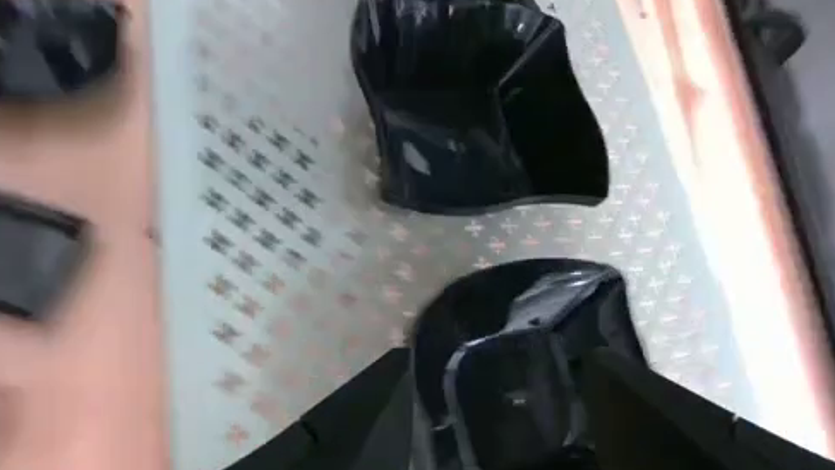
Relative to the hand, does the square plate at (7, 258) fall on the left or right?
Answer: Left, judging by the image.
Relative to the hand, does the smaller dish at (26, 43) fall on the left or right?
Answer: Left, judging by the image.
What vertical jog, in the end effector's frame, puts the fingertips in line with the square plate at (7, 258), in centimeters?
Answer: Go 3.9 centimeters down.
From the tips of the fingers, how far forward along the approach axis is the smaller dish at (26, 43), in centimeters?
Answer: 23.9 centimeters more.
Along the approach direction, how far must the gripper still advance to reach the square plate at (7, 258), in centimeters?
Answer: Looks like 17.7 centimeters.
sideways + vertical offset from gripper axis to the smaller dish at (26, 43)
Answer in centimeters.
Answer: Move 25.3 centimeters left and 6.8 centimeters up.
